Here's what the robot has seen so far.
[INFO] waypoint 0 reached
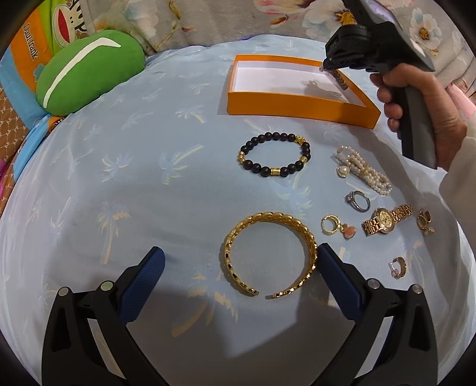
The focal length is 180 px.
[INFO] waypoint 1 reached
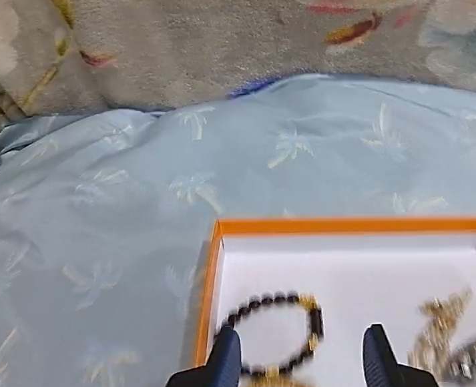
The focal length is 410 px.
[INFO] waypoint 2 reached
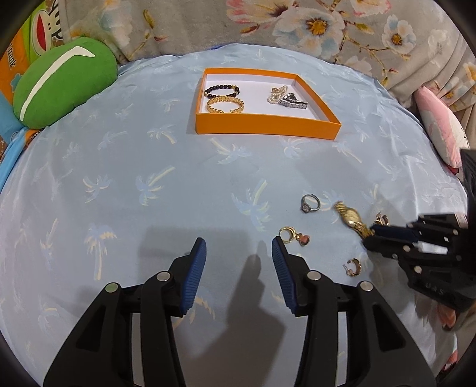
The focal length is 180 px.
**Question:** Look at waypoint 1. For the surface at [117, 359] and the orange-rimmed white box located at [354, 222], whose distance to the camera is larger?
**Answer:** the orange-rimmed white box located at [354, 222]

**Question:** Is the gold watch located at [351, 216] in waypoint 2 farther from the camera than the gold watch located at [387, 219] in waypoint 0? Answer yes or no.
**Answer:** yes

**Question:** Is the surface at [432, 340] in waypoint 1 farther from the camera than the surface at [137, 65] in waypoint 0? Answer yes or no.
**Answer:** no

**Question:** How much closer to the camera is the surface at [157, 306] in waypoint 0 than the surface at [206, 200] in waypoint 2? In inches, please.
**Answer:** 3.1 inches

